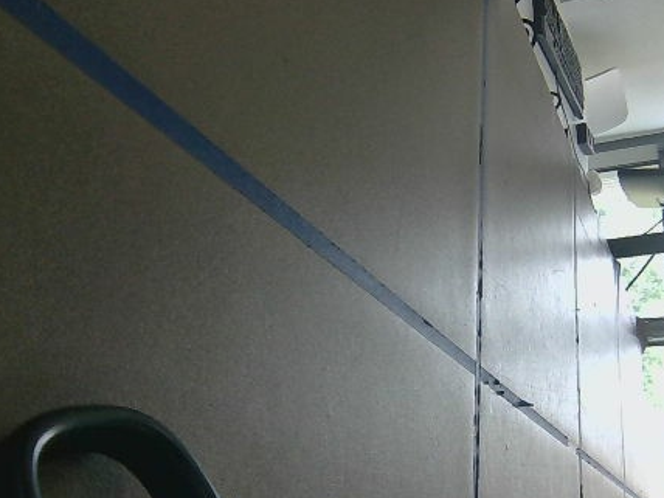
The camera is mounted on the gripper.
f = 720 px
How far does the point at (252, 470) sit from the point at (303, 483) in cm?
Answer: Approximately 3.6 centimeters.
distance from camera to the point at (250, 231) in cm?
Answer: Approximately 27.1 centimeters.
please estimate depth for the point at (17, 325)
[cm]
Answer: Approximately 18.1 centimeters.
Would the point at (649, 250) be more than 100 centimeters from the camera in this shot?
Answer: Yes.
Please report the distance between the lens and the point at (303, 483). [cm]
Answer: Approximately 28.3 centimeters.
Estimate depth: the point at (514, 205). [cm]
Answer: Approximately 62.5 centimeters.
